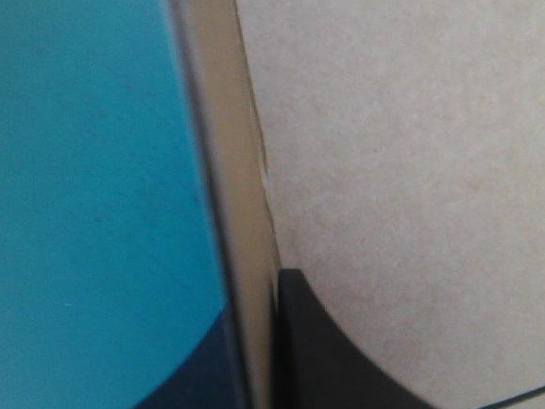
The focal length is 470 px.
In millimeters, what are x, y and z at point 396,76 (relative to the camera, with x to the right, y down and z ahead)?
(59, -61, 220)

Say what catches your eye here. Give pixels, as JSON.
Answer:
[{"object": "raised side wall", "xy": [244, 168]}]

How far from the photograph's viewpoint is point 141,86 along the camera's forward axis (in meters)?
0.271

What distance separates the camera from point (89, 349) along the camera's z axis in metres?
0.364

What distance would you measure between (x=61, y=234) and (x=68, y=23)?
5.71 inches

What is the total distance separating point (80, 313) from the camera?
35.4 centimetres

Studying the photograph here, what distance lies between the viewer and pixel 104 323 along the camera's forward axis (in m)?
0.348

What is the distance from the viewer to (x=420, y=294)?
0.824 ft

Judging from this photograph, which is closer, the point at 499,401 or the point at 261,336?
the point at 261,336

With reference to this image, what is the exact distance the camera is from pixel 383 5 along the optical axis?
212 mm

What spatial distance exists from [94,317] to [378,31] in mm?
278

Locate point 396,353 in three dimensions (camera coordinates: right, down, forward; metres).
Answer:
(0.069, 0.083, 0.267)

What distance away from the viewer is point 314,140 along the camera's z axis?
244mm

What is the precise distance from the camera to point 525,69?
0.201 meters

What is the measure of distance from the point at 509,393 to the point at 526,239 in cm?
8.6

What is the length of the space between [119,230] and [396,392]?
272 millimetres

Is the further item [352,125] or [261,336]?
[352,125]

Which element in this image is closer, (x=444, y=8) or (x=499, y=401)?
(x=444, y=8)
